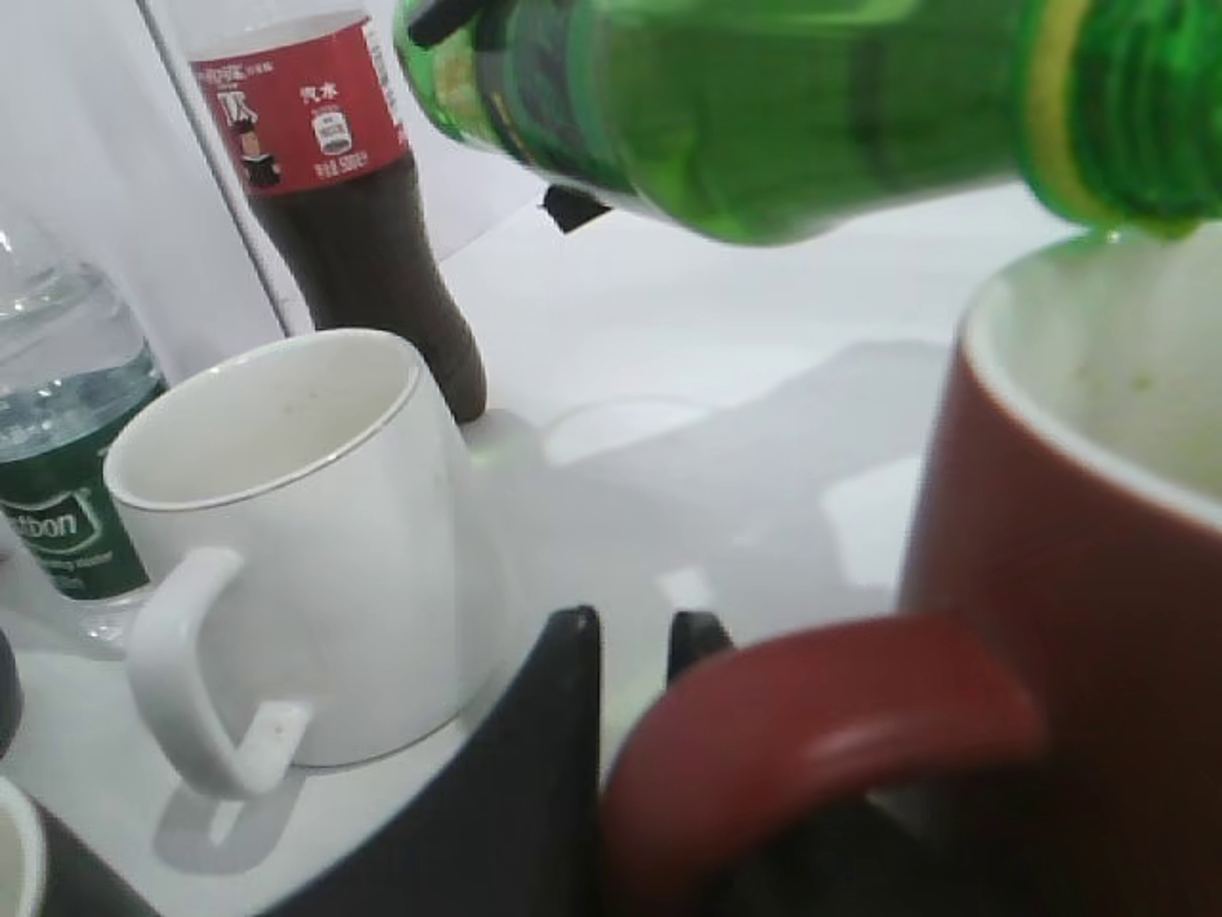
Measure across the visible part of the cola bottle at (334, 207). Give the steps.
Actual size ≈ 5.7 cm
Edge pixels: (269, 235), (417, 174)
Apparent size = √((417 - 269)² + (235 - 174)²) = 160 px
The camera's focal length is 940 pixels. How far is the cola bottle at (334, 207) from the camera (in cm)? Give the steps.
Depth = focal length · actual size / apparent size = 940 · 5.7 / 160 = 33.5 cm
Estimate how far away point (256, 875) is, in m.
0.224
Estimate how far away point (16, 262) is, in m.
0.266
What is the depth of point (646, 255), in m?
0.504
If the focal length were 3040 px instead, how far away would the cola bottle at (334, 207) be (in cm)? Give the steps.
Depth = focal length · actual size / apparent size = 3040 · 5.7 / 160 = 108.3 cm
